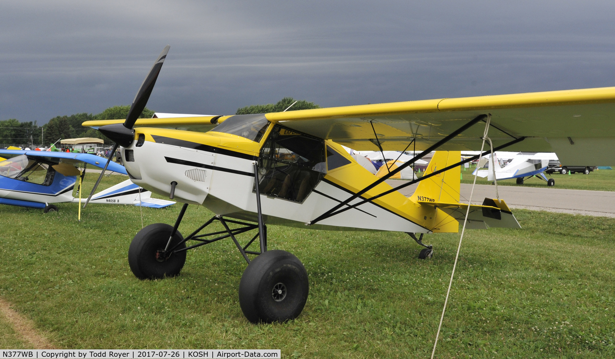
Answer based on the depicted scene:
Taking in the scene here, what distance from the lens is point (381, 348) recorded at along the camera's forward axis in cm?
397

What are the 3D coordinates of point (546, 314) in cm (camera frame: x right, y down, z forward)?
(309, 174, 500)

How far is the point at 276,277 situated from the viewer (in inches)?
173

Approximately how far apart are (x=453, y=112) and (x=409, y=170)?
3322 centimetres

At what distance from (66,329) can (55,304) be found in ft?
2.88

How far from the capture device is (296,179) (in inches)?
220

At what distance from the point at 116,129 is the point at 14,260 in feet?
13.8

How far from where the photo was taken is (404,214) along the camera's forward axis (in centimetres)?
755

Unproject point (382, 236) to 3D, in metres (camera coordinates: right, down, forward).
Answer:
(2.06, 1.55, 10.56)

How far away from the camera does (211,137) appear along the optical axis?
472 centimetres

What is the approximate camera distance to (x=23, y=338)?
392cm

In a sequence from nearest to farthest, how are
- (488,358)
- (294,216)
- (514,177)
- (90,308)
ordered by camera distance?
1. (488,358)
2. (90,308)
3. (294,216)
4. (514,177)

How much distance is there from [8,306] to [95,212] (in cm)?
820

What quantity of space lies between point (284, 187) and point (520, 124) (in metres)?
3.07

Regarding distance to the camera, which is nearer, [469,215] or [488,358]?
[488,358]

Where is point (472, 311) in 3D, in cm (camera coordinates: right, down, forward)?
(217, 173, 507)

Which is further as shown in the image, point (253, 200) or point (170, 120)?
point (170, 120)

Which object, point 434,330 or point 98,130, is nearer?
point 434,330

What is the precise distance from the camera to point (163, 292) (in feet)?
17.6

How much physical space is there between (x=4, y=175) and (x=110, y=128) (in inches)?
416

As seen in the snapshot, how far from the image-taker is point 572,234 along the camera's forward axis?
11.3 m

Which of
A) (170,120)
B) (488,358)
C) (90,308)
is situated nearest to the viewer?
(488,358)

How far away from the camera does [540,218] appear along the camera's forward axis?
13078 mm
